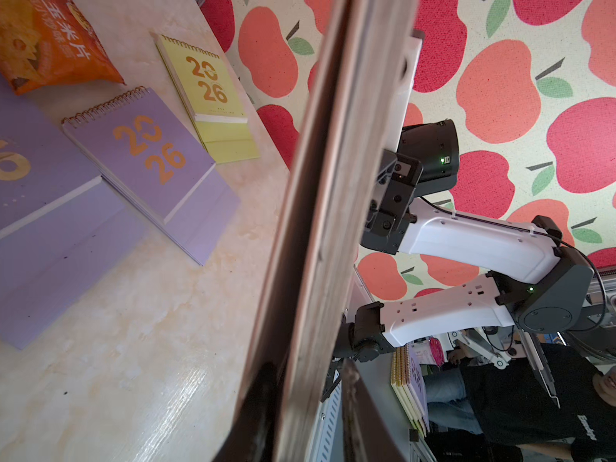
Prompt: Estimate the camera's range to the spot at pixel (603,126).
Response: 20.0in, roughly.

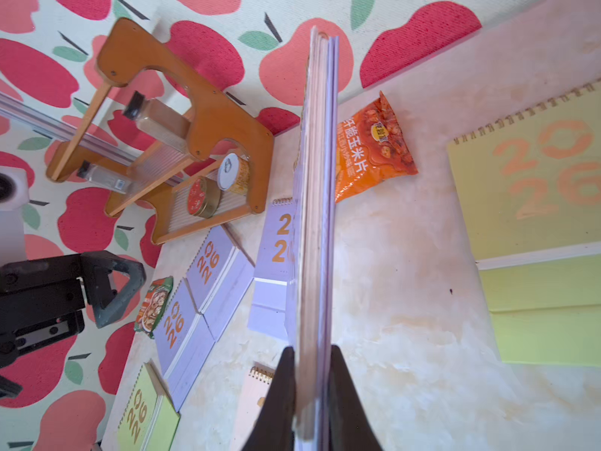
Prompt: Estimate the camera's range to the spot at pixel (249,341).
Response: 17.0in, roughly.

